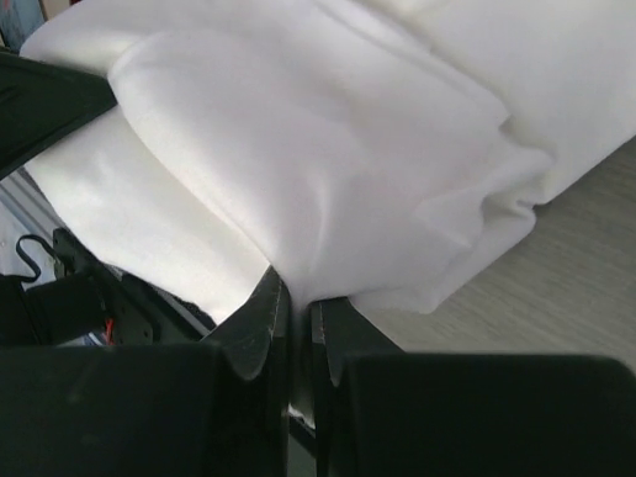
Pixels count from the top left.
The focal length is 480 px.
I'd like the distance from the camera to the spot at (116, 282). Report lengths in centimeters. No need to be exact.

47 cm

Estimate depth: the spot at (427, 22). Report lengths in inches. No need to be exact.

8 in

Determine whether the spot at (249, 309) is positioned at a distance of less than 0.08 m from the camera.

no

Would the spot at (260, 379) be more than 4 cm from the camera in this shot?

yes

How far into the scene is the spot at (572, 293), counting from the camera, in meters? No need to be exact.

0.20 m

